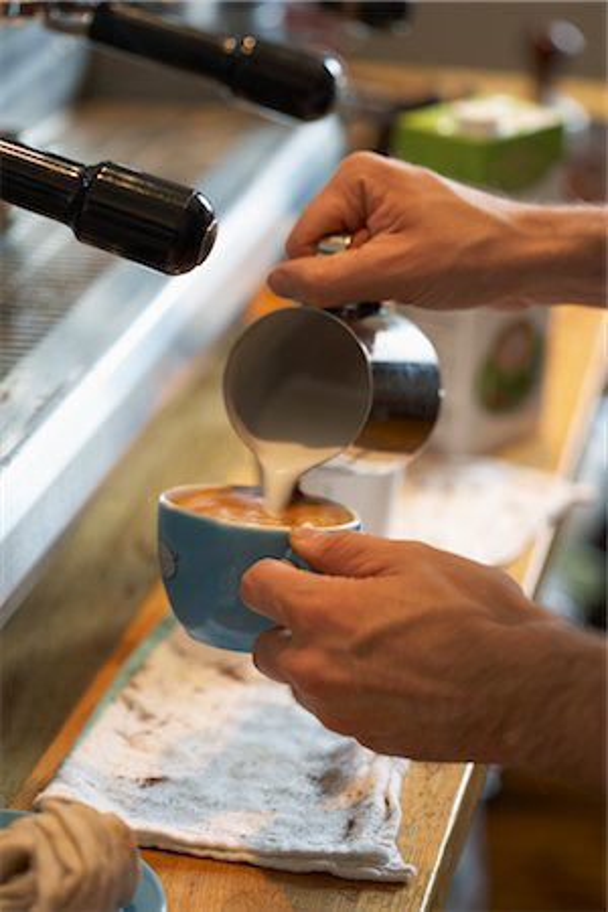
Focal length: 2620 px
The blue ceramic cup located at <217, 566> is how far from the coffee crema located at <258, 509>? (in m) -> 0.06
Looking at this photo, what's the depth of the coffee crema? (in m) -> 1.24
Is it the case that the spot at <388, 185> is closer to the camera than the spot at <21, 187>? Yes or no? -> no
Determine whether the blue ceramic cup is positioned farther from the camera than the spot at <55, 288>. Yes or no? -> no
